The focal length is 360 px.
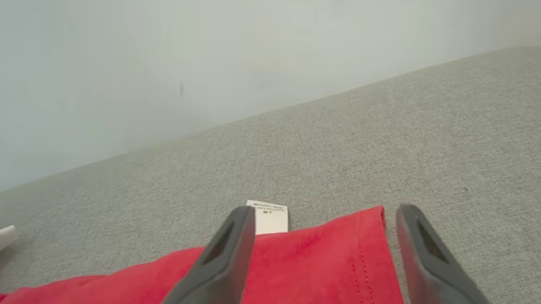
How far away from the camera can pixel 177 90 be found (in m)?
0.517

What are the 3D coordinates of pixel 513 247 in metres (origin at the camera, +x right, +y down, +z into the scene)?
(0.113, 0.043, 0.144)

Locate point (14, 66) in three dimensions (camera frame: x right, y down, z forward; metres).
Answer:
(-0.308, -0.102, 0.509)

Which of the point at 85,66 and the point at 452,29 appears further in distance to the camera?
the point at 85,66

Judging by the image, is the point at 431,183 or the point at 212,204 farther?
the point at 212,204

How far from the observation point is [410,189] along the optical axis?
0.197 metres

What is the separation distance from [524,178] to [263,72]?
1.223ft

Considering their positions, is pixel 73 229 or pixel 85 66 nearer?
pixel 73 229

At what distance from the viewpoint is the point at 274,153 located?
10.72 inches

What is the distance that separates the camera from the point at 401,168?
21.5 cm

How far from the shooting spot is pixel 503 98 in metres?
0.253

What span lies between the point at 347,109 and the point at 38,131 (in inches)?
17.70

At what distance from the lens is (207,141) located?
1.061ft

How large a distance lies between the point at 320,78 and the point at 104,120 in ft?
0.982

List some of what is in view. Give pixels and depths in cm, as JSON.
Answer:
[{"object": "pale wall", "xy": [164, 11], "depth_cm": 47.1}]

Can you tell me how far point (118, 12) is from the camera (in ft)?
1.558

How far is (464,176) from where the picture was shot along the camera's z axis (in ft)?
0.630

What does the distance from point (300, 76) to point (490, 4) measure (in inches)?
10.21
